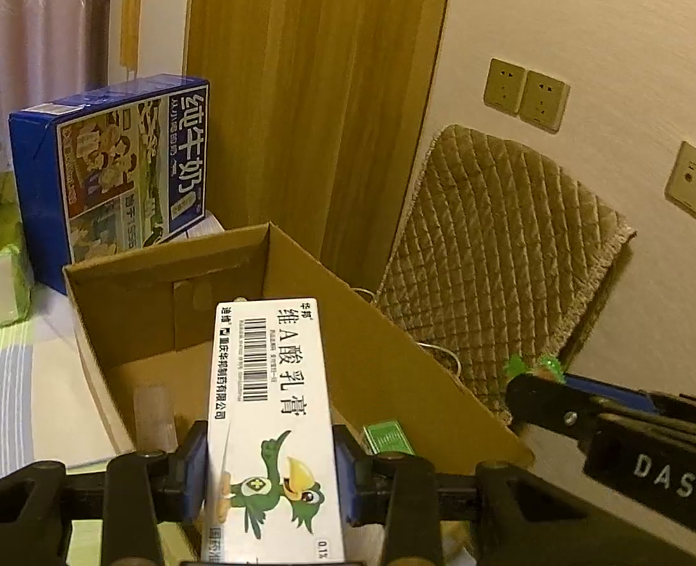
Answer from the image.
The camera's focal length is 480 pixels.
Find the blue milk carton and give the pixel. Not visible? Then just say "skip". (133, 168)
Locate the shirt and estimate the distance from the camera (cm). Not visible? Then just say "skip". skip
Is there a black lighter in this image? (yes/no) No
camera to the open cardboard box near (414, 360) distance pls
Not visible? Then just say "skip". 35.9 cm
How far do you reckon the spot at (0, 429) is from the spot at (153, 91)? 42.6 cm
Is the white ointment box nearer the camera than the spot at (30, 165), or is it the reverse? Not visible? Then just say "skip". The white ointment box
